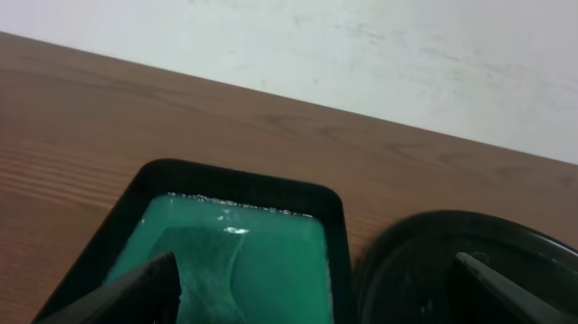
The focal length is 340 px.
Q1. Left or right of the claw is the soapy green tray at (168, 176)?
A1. It's left for the soapy green tray at (168, 176).

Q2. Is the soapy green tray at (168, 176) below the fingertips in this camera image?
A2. No.

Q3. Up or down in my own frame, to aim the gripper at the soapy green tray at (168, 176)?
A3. Move down.

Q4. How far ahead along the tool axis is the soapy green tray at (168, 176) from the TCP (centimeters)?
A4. About 20.0 centimeters, forward only.

